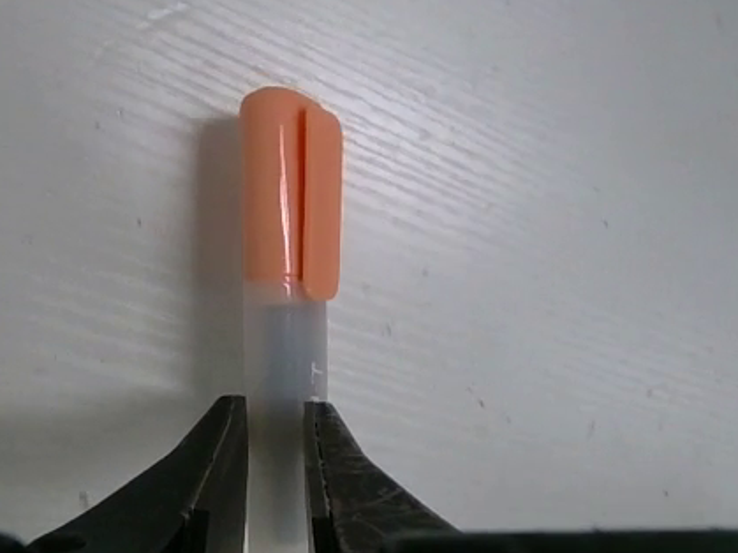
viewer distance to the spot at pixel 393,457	193mm
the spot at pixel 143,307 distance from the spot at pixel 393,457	82mm
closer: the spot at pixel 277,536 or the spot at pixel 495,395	the spot at pixel 277,536
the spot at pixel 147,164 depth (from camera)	158mm
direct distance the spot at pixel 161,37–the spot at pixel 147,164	29mm
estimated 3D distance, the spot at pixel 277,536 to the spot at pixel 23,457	62mm
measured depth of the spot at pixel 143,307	160mm
